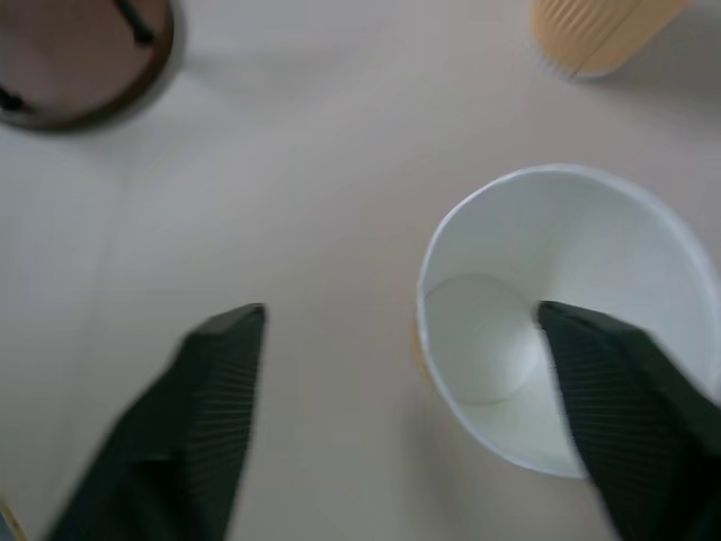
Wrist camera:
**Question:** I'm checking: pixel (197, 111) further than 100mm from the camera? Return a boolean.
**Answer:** True

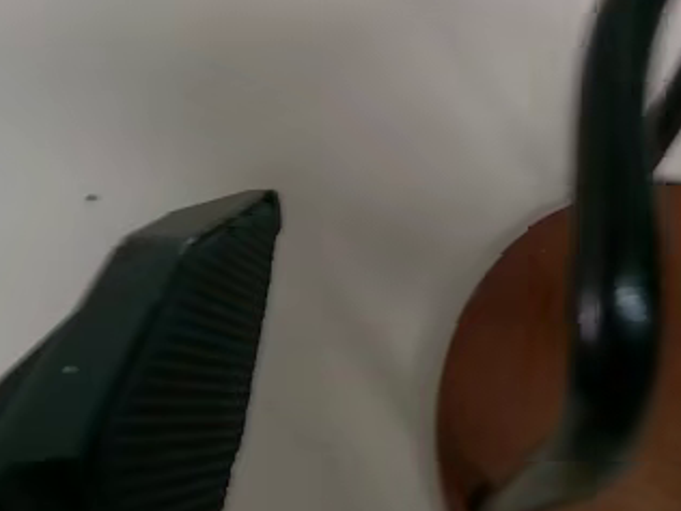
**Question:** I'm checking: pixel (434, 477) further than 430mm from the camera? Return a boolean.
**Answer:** False

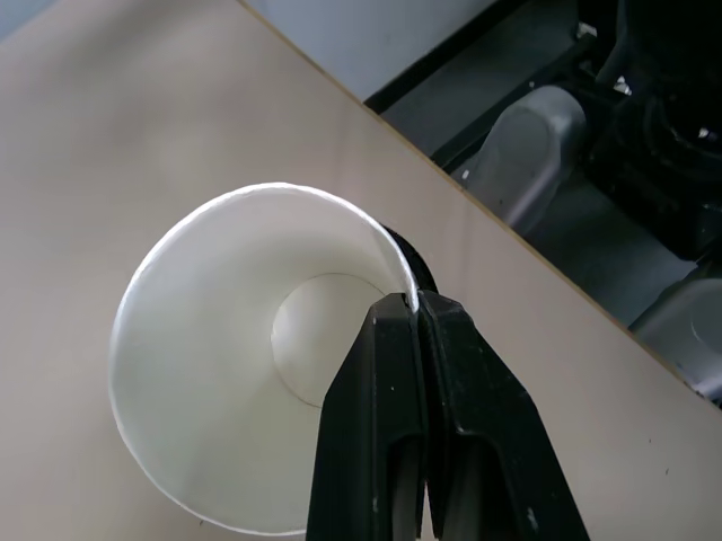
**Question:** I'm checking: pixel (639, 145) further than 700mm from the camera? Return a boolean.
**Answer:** False

